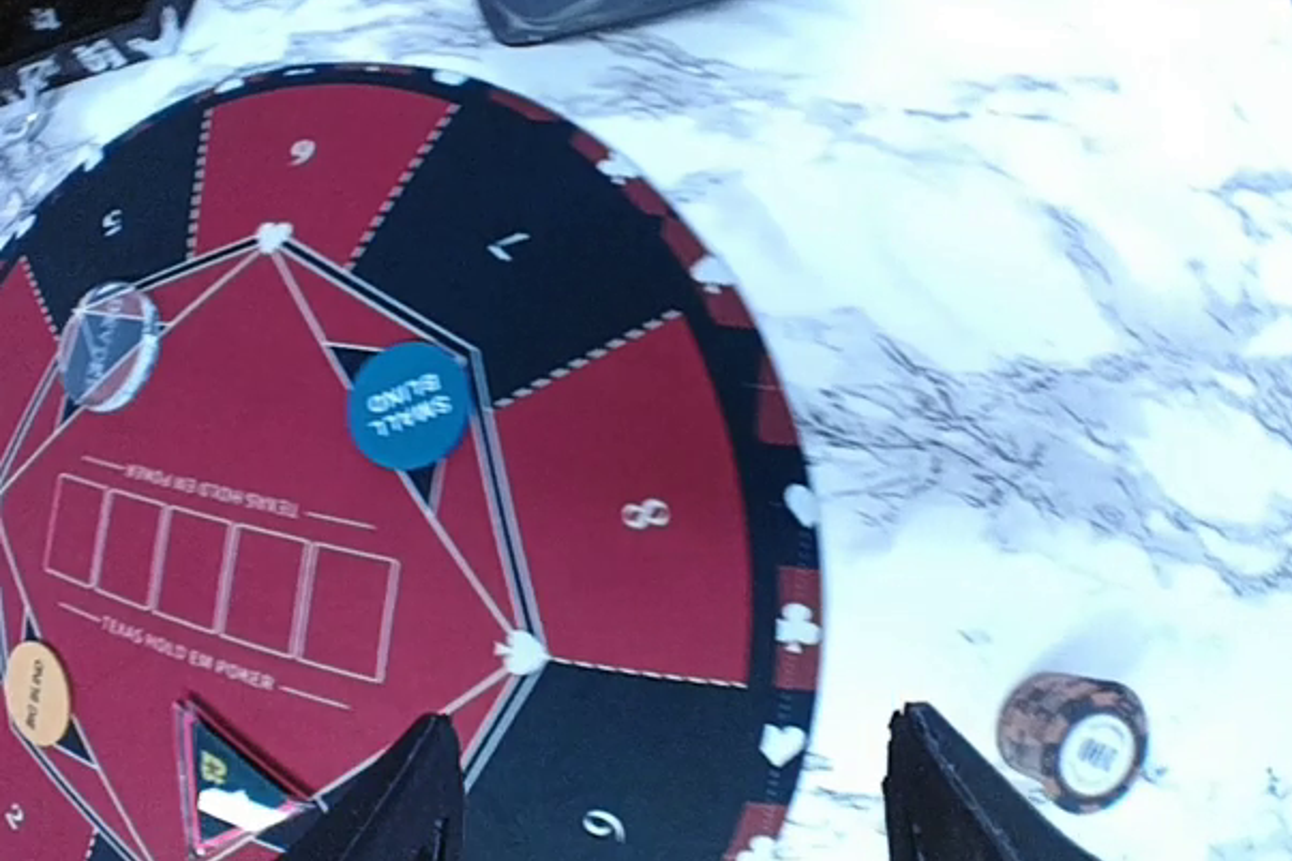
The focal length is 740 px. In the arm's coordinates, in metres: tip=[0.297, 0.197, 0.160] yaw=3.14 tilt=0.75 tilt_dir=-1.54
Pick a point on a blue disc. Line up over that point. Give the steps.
Blue disc: pixel (412, 393)
Going straight down, the gripper lands at: (686, 659)
Error right in the picture ≈ -0.100 m
Error up in the picture ≈ 0.093 m
Picture right, in the arm's axes = (cos(yaw), sin(yaw)) = (cos(3.14), sin(3.14)) = (-1.000, 0.002)
Picture up, in the arm's axes = (-sin(yaw), cos(yaw)) = (-0.002, -1.000)
Move = error right · picture right + error up · picture up = -0.100 · (-1.000, 0.002) + 0.093 · (-0.002, -1.000) = (0.100, -0.093) m
Goal = tip + move = (0.297, 0.197) + (0.100, -0.093) = (0.397, 0.104) m
Length of the move = √(0.100² + (-0.093)²) = 0.137 m
Lined up before the move (within 0.02 m)? 0.137 ≥ 0.02, so no
